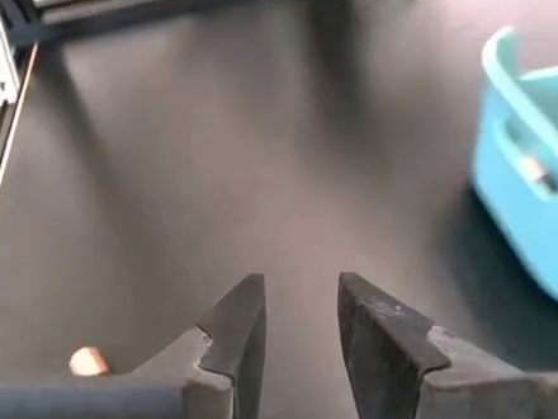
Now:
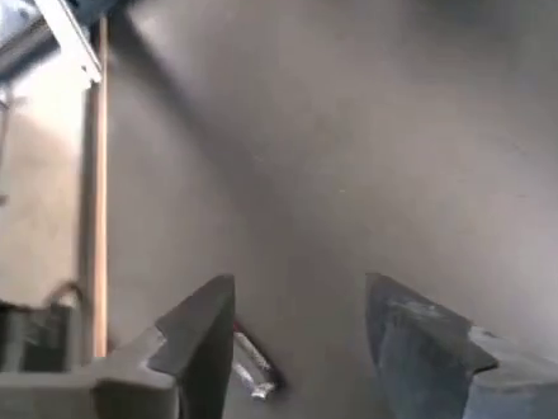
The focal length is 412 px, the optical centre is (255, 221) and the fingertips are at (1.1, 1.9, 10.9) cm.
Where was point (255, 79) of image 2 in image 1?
[170, 145]
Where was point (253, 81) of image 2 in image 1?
[167, 147]
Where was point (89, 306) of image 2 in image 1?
out of view
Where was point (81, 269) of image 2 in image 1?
out of view
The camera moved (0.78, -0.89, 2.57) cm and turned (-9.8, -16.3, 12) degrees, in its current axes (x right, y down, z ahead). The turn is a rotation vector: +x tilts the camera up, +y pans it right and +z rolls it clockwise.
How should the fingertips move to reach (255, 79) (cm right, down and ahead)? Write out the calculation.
Same point in image 1: (170, 145)
Lens distortion: small
With the camera's turn undone = (170, 145) rotated by (9.8, 16.3, -12) degrees = (265, 80)
Disparity in x = 265 - 255 = 10 px
Pixels from centre = 265 - 255 = 10 px
Depth = (focal length * move right - pixels from centre * move ahead) / disparity = (412 * 0.78 - 10 * 2.57) / 10 = (321.36 - 25.7) / 10 = 295.66 / 10 = 29.6 cm
Right of the camera = (x - centre x) * depth / focal length = (255 - 255) * 29.6 / 412 = 0.0 cm
Down from the camera = (y - centre y) * depth / focal length = (79 - 221) * 29.6 / 412 = -10.2 cm
From the fingertips = (right, down, depth) - fingertips = (0.0, -10.2, 29.6) - (1.1, 1.9, 10.9) = (-1.1, -12.1, 18.7) cm
Would the fingertips close on that exact spot? no
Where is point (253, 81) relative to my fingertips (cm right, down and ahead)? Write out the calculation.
Same point in image 1: (167, 147)
Lens distortion: small
With the camera's turn undone = (167, 147) rotated by (9.8, 16.3, -12) degrees = (263, 83)
Disparity in x = 263 - 253 = 10 px
Pixels from centre = 263 - 255 = 8 px
Depth = (focal length * move right - pixels from centre * move ahead) / disparity = (412 * 0.78 - 8 * 2.57) / 10 = (321.36 - 20.56) / 10 = 300.8 / 10 = 30.1 cm
Right of the camera = (x - centre x) * depth / focal length = (253 - 255) * 30.1 / 412 = -0.1 cm
Down from the camera = (y - centre y) * depth / focal length = (81 - 221) * 30.1 / 412 = -10.2 cm
From the fingertips = (right, down, depth) - fingertips = (-0.1, -10.2, 30.1) - (1.1, 1.9, 10.9) = (-1.2, -12.1, 19.2) cm
Would the fingertips close on that exact spot? no
